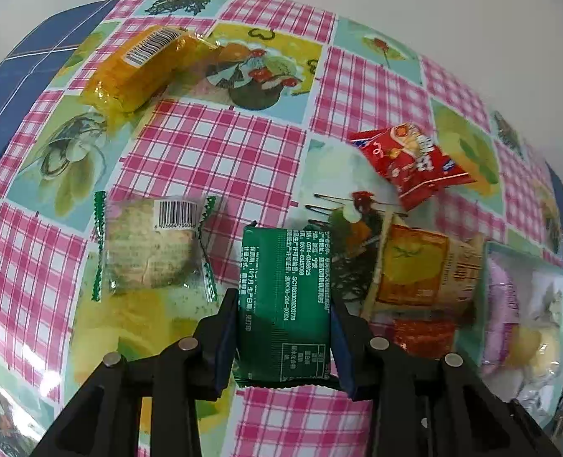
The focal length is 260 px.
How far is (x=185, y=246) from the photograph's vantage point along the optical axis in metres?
0.126

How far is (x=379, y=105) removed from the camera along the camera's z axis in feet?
0.663

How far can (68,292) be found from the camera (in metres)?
0.119

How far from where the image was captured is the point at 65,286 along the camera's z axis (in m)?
0.120

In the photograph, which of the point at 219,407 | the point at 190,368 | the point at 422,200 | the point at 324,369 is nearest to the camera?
the point at 190,368

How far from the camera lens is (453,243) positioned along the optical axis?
5.31 inches

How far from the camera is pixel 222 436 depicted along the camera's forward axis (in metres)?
0.113

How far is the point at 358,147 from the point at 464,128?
6.56 inches

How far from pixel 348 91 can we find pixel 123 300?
0.237 meters

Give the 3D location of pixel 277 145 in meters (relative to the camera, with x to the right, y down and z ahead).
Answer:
(-0.003, -0.059, 0.175)

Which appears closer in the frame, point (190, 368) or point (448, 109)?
point (190, 368)

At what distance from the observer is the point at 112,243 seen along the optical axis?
11.5cm

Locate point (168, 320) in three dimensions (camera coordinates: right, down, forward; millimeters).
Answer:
(-65, 53, 130)

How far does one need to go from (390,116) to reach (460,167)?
8.3 centimetres

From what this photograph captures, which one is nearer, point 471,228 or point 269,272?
point 269,272

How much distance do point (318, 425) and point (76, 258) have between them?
7.39 inches

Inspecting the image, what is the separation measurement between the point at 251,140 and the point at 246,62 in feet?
0.285

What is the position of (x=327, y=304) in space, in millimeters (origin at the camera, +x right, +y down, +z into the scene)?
(19, 32, 104)

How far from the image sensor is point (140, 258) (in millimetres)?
118

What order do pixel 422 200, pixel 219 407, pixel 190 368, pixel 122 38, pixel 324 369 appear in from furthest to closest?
pixel 122 38, pixel 422 200, pixel 219 407, pixel 324 369, pixel 190 368

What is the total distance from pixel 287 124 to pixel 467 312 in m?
0.199

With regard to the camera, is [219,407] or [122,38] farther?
[122,38]

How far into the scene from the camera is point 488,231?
0.197 m
